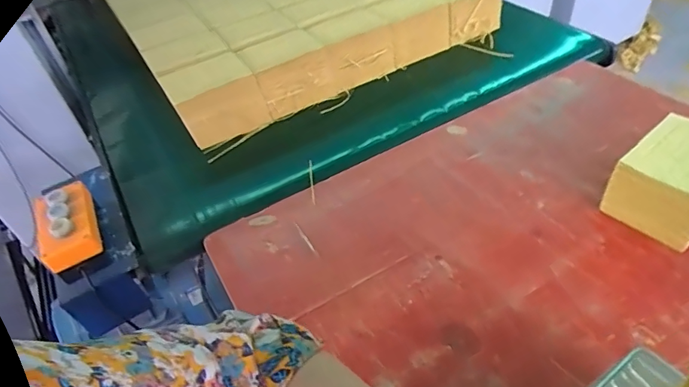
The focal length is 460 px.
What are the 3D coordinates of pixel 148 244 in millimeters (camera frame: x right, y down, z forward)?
(-333, 87, 783)

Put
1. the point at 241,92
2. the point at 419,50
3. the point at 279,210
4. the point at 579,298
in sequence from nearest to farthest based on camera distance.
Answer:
the point at 579,298 → the point at 279,210 → the point at 241,92 → the point at 419,50

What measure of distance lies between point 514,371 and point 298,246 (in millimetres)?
348

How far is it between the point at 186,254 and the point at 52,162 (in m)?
0.632

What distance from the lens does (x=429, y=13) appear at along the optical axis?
1047mm

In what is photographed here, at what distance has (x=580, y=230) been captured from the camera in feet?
2.256

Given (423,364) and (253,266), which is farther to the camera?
(253,266)

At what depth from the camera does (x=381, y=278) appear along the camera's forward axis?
66.6 centimetres

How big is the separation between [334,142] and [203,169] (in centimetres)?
26.6

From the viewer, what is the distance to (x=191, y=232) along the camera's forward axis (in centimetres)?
76.8

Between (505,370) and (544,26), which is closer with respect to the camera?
(505,370)

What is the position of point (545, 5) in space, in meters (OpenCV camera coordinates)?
(0.896, -0.843, 2.065)

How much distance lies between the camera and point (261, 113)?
948mm

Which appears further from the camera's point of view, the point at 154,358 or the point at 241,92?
the point at 241,92

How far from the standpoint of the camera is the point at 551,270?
0.651 m

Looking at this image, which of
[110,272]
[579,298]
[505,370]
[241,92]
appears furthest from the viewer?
[241,92]

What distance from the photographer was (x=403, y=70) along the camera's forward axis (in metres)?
1.080

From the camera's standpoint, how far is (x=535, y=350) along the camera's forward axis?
0.566 meters

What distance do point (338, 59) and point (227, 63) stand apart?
226 mm

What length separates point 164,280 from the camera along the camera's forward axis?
2.396ft

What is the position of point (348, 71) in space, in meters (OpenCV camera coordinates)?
(0.010, -0.264, 0.998)

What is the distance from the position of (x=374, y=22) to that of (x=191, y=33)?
15.90 inches

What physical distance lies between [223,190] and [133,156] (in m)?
0.179
